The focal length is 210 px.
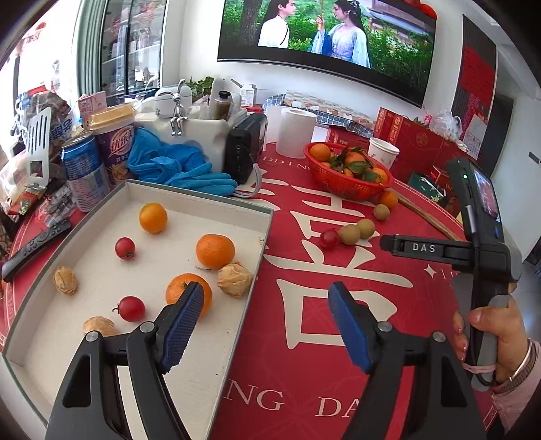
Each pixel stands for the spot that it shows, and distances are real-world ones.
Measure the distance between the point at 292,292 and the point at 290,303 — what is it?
1.2 centimetres

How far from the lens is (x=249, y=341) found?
15.1 centimetres

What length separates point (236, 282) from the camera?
6.44 inches

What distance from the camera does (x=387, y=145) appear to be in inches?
15.30

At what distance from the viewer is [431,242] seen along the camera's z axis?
0.454 ft

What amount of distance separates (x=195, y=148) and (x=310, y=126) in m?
0.248

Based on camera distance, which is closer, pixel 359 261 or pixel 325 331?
pixel 325 331

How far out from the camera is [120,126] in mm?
216

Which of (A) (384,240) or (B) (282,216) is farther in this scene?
(B) (282,216)

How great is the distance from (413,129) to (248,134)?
139.1 cm

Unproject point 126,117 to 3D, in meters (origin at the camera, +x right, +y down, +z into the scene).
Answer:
(-0.201, -0.165, 0.219)

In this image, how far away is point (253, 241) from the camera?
23.0 centimetres

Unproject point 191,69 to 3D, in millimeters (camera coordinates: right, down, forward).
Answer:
(-706, -1548, 1449)

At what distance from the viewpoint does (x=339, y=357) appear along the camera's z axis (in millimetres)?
144

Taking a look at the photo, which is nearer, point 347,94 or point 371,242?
point 371,242

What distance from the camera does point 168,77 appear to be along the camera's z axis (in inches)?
54.04

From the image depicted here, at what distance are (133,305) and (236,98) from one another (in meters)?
0.348

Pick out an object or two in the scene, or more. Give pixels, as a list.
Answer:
- white tray (237, 325)
